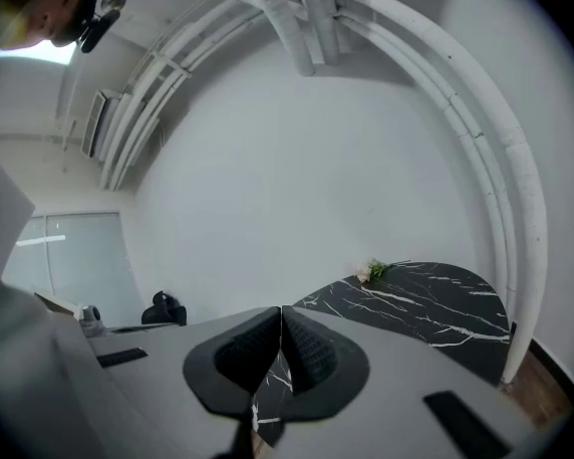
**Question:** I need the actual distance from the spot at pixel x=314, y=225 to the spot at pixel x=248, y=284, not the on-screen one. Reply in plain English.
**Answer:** Around 65.0 centimetres, point to point.

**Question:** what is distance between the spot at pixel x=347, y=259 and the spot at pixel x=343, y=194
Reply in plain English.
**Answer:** About 36.3 centimetres.

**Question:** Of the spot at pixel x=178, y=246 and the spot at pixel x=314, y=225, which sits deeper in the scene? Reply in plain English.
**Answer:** The spot at pixel x=178, y=246 is deeper.

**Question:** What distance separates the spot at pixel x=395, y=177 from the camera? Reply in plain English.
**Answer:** Close to 70.1 centimetres.

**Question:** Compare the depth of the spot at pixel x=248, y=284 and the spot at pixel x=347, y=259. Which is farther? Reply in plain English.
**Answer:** That's the spot at pixel x=248, y=284.

